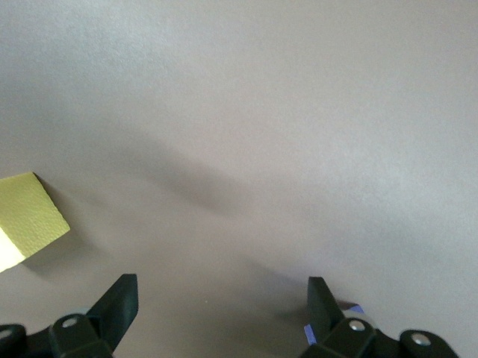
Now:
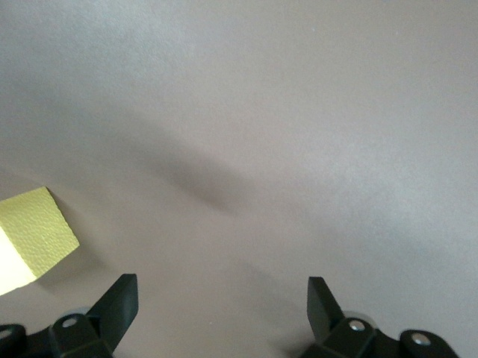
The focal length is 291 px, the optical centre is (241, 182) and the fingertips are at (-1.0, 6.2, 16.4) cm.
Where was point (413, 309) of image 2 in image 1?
[413, 301]
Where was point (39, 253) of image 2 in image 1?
[27, 234]
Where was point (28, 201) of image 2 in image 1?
[14, 185]
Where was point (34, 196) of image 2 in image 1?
[21, 180]
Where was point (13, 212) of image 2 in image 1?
out of view
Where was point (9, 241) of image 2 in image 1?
out of view
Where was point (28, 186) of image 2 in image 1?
[14, 171]
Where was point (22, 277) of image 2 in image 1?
[11, 257]
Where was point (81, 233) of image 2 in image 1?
[71, 218]
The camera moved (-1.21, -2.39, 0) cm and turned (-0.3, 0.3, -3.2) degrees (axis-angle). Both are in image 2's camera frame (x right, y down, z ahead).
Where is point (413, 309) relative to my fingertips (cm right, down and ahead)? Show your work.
Same point in image 1: (413, 301)
Lens distortion: small
With the camera's turn undone = (413, 301) rotated by (0.3, -0.3, 3.2) degrees = (404, 308)
Shift in x = 404 - 413 = -9 px, too small to triangulate
Depth by eye ≈ 27.3 cm
Right of the camera ≈ 16.4 cm
Down from the camera ≈ 12.2 cm
From the fingertips = (right, down, depth) - fingertips = (16.4, 12.2, 27.3) - (-1.0, 6.2, 16.4) = (17.4, 6.0, 10.9) cm
Between the fingers? no
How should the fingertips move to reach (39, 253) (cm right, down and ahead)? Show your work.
Same point in image 1: (27, 234)
Lens distortion: small
With the camera's turn undone = (27, 234) rotated by (0.3, -0.3, 3.2) degrees = (22, 221)
Shift in y = 221 - 253 = -32 px
Pixels from centre = 221 - 182 = 39 px
Depth = (focal length * move down - pixels from centre * move ahead) / shift = (291 * (-2.39) - 39 * 0) / (-32) = (-695.49 - 0) / (-32) = -695.49 / (-32) = 21.7 cm
Right of the camera ≈ -15.3 cm
Down from the camera ≈ 5.4 cm
From the fingertips = (right, down, depth) - fingertips = (-15.3, 5.4, 21.7) - (-1.0, 6.2, 16.4) = (-14.3, -0.8, 5.3) cm
Between the fingers? no
